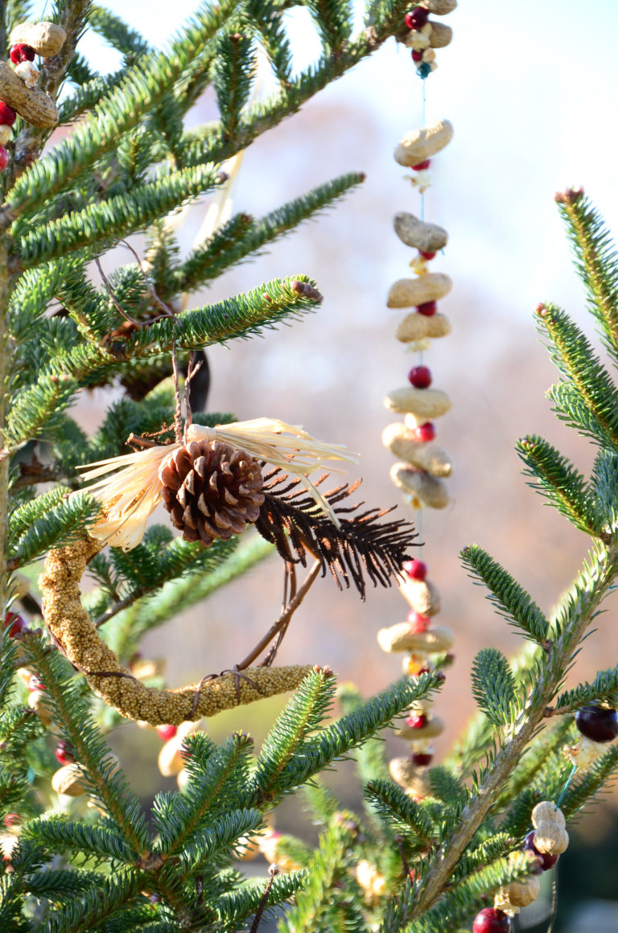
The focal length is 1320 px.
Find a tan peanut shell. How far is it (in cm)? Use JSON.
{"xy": [414, 639], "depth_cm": 77.7}
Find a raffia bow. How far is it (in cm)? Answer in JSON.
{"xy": [149, 466], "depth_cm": 56.1}
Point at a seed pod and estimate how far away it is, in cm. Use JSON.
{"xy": [418, 290], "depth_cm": 77.9}
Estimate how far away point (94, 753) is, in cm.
54.2
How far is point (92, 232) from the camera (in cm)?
51.4
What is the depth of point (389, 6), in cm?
70.9
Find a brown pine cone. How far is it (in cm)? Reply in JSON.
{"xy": [211, 491], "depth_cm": 54.4}
